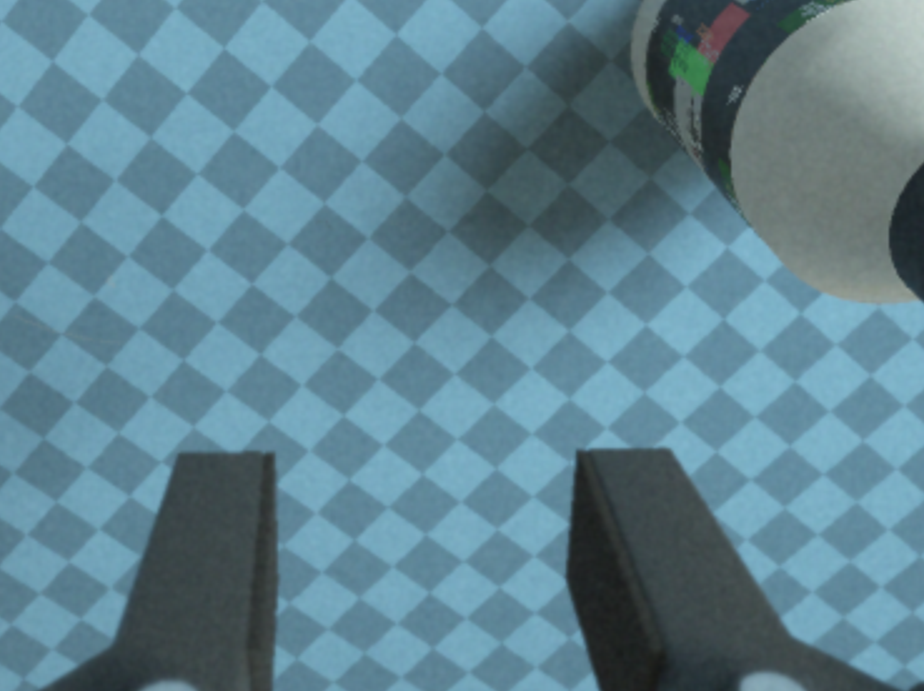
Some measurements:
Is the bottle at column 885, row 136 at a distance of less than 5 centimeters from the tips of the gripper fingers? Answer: No
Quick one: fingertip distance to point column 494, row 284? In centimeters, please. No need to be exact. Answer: 20 centimeters
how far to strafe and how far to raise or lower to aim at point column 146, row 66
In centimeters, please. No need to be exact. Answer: Left by 5 centimeters; up by 1 centimeter
